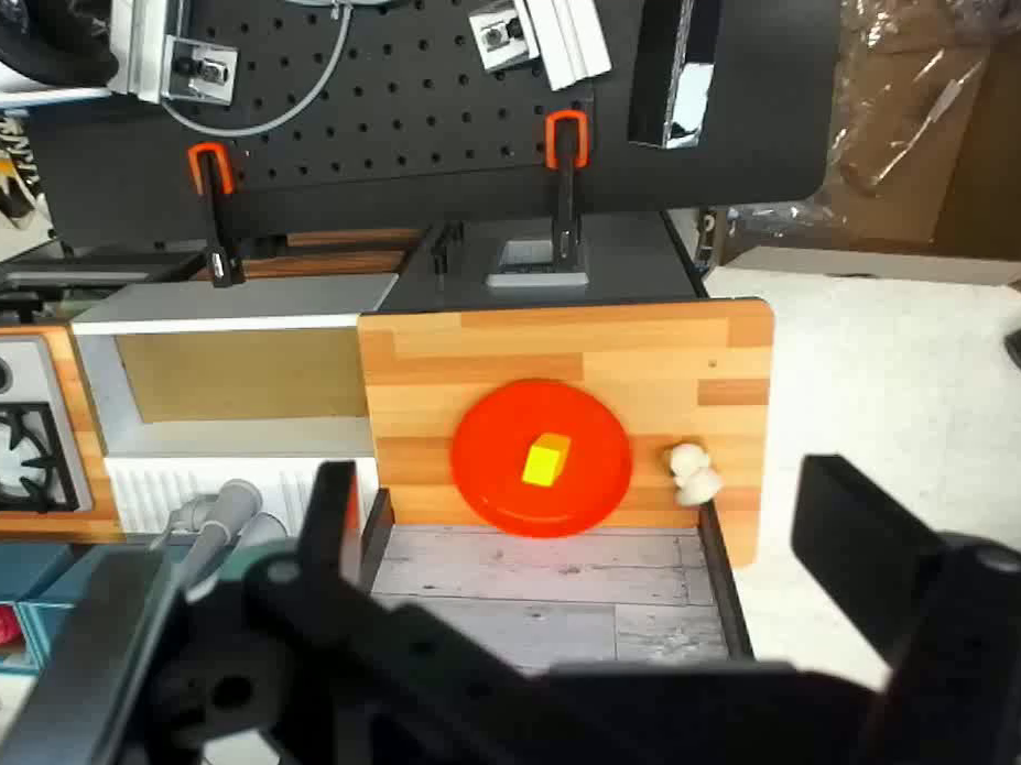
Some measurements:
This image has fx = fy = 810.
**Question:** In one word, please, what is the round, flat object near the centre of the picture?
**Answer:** Plate

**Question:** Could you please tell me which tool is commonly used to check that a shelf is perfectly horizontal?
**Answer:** A spirit level

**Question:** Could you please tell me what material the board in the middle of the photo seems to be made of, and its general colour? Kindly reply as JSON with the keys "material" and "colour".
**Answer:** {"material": "wood", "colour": "light brown"}

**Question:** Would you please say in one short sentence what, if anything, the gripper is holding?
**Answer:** The gripper's jaws are open and do not appear to be holding anything.

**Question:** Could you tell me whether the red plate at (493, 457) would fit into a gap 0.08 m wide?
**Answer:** No

